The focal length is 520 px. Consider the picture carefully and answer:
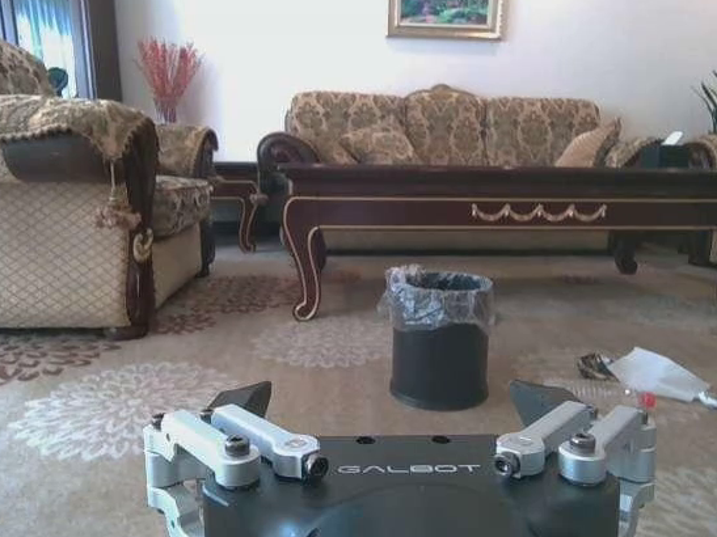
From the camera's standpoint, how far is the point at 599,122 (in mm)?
3388

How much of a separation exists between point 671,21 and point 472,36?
55.86 inches

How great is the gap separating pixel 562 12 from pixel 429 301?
333.8cm

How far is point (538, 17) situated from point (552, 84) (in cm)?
45.7

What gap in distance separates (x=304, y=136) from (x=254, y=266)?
2.619ft

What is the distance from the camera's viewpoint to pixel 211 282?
7.368 ft

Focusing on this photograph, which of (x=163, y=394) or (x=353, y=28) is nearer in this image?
(x=163, y=394)

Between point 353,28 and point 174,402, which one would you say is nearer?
point 174,402

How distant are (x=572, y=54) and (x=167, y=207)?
3.139 metres

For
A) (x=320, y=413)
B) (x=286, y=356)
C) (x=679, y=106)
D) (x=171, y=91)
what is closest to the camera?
(x=320, y=413)

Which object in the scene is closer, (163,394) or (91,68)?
(163,394)

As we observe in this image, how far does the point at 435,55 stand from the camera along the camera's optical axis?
11.665ft

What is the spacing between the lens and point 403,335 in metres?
1.099

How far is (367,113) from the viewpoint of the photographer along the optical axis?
3301mm

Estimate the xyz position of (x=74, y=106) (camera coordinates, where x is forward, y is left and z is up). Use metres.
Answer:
(1.250, 0.686, 0.391)

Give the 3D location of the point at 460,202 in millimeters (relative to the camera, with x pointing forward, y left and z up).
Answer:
(1665, -329, 213)

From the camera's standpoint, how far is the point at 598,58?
3.597 metres

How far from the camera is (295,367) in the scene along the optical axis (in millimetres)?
1333

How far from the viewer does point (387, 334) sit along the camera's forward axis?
1.582 m

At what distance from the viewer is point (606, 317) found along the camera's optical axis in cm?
176.3

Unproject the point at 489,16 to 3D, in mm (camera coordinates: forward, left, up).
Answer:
(3508, -893, 1720)

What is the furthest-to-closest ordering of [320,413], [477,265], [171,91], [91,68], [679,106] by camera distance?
1. [679,106]
2. [171,91]
3. [91,68]
4. [477,265]
5. [320,413]

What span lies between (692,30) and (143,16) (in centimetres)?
376.8
